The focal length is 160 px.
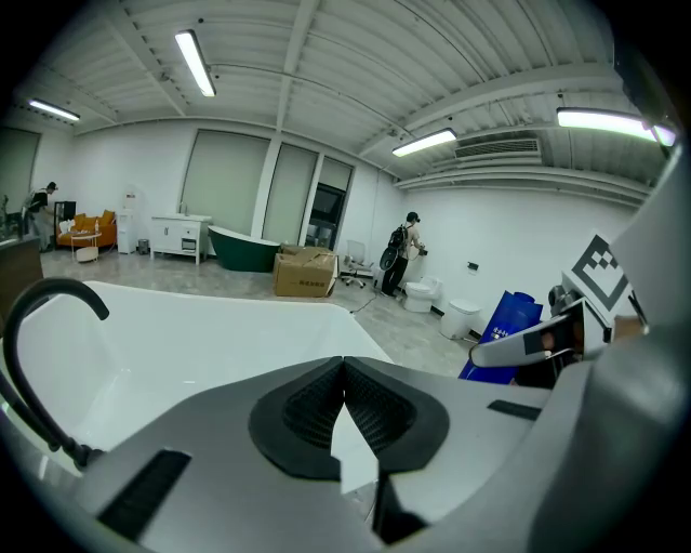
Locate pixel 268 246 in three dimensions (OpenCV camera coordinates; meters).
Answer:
(-1.286, -0.513, 2.570)

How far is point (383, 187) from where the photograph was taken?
362.7 centimetres

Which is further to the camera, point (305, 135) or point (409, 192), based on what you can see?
point (409, 192)

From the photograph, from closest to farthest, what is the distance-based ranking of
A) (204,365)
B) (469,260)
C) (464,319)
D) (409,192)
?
(204,365) → (464,319) → (469,260) → (409,192)

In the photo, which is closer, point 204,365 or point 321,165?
point 204,365

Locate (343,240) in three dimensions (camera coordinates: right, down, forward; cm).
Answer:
(-4.9, -81.0, 365.0)

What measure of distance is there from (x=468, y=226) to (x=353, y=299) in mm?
2389

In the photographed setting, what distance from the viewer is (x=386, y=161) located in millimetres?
3147

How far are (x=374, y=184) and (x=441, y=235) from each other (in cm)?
190.9

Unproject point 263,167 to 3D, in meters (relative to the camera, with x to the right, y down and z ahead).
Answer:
(-1.560, -2.104, 2.602)

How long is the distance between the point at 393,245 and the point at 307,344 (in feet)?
8.641

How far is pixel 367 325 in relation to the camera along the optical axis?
1.872m

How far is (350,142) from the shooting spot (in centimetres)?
280.5

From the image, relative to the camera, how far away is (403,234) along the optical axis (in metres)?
2.903

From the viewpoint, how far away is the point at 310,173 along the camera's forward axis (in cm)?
307.5

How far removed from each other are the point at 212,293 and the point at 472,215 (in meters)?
4.045

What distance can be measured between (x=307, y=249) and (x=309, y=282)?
61.7cm

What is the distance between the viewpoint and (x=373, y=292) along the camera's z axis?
10.351 feet

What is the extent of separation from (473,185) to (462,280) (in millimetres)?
1712

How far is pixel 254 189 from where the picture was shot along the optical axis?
107.89 inches

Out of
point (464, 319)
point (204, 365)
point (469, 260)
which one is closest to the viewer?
point (204, 365)

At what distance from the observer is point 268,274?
270.0 centimetres

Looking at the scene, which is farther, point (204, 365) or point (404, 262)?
point (404, 262)
